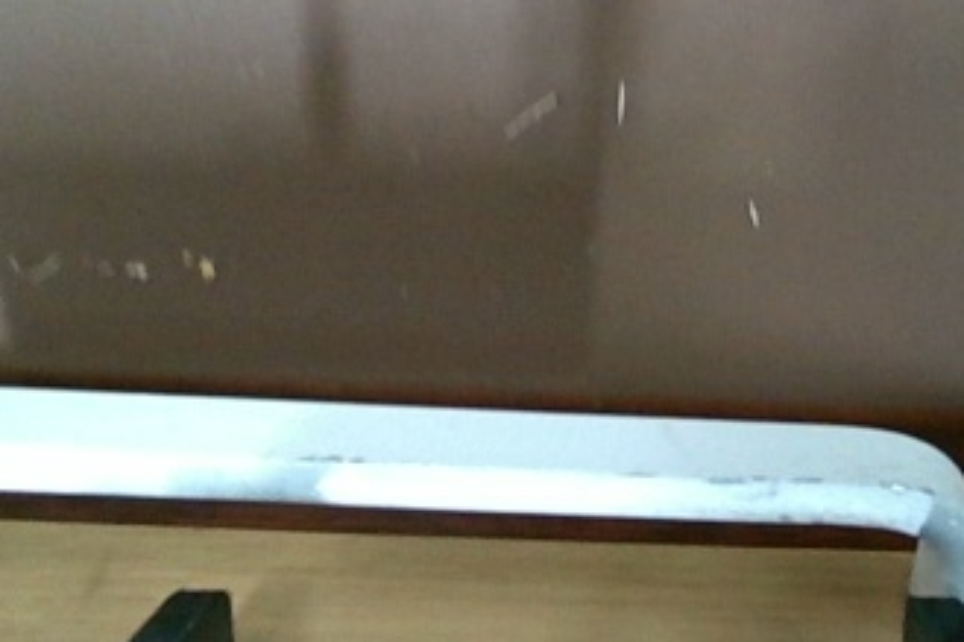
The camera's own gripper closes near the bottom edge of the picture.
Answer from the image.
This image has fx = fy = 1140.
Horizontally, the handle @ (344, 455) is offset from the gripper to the left.
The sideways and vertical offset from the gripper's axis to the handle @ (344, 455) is 35 mm to the left and 23 mm up.
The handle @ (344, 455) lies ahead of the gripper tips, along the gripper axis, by 8 mm.
